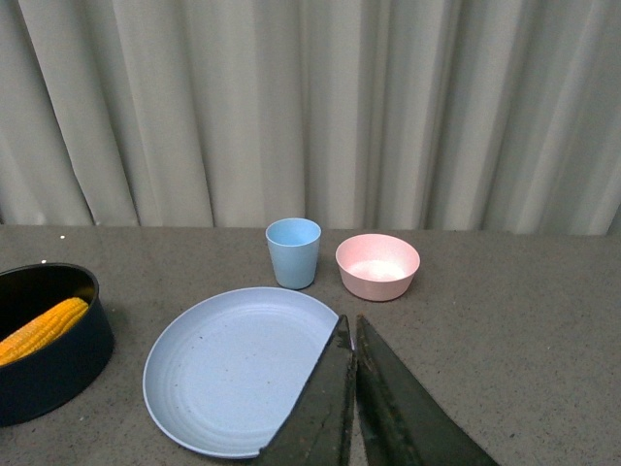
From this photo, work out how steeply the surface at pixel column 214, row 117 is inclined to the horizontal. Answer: about 89 degrees
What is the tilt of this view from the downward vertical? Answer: about 60 degrees
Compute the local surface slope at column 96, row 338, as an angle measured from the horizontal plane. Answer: about 89 degrees
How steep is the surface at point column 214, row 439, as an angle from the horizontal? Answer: about 23 degrees
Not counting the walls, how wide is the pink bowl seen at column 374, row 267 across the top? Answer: about 11.5 centimetres
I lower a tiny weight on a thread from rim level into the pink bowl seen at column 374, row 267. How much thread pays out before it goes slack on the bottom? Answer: about 4.5 centimetres
